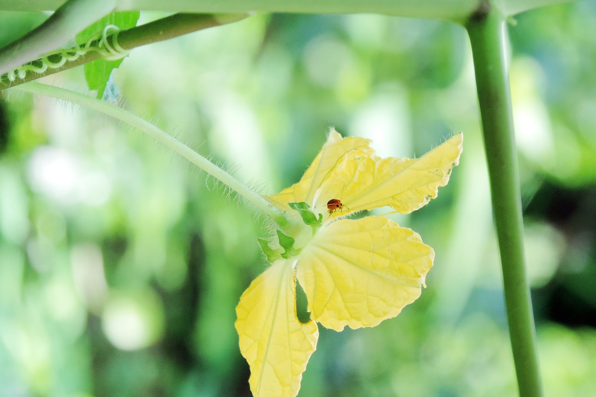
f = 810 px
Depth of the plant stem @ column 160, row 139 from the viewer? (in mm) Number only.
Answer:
240
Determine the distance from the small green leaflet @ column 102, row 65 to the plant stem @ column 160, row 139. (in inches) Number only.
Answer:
1.9
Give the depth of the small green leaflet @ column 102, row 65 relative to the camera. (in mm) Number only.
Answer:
272
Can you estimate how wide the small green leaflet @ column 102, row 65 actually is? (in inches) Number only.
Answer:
0.7
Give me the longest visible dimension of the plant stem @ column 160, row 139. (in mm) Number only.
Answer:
86
